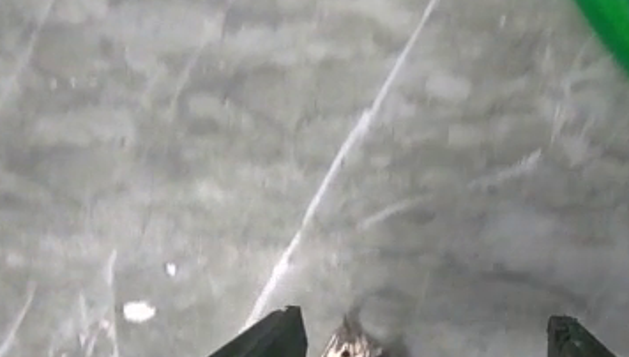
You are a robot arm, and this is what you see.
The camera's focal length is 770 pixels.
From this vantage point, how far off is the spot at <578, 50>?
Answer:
Depth: 16.7cm.
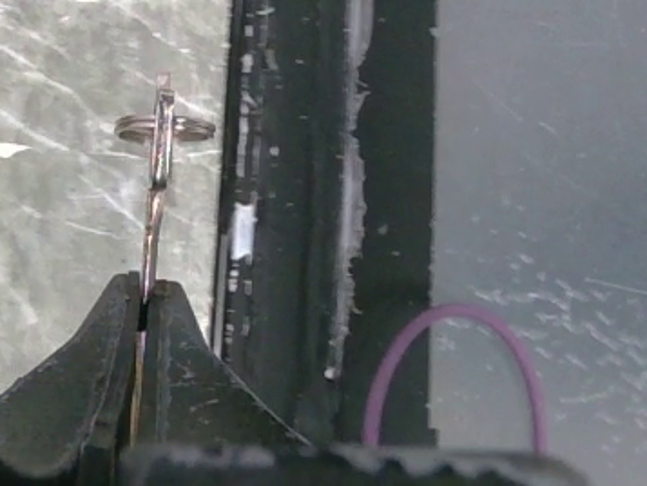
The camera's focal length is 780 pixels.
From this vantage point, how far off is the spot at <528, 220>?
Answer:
Depth: 49.2cm.
